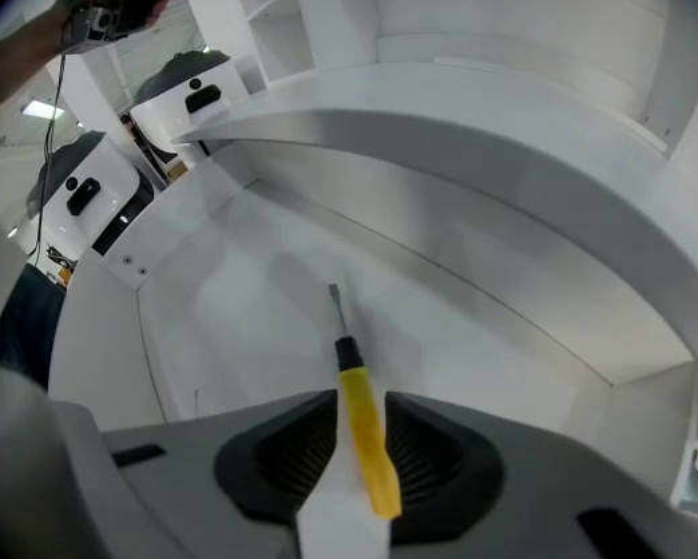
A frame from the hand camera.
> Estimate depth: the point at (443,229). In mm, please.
Around 126 millimeters.
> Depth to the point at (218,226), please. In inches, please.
Around 10.7 inches.
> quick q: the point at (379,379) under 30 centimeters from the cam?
Yep.
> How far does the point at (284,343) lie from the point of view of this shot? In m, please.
Around 0.153 meters.
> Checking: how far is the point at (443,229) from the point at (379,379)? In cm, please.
Around 11.0 centimeters.
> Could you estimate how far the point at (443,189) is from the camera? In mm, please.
Around 105 millimeters.
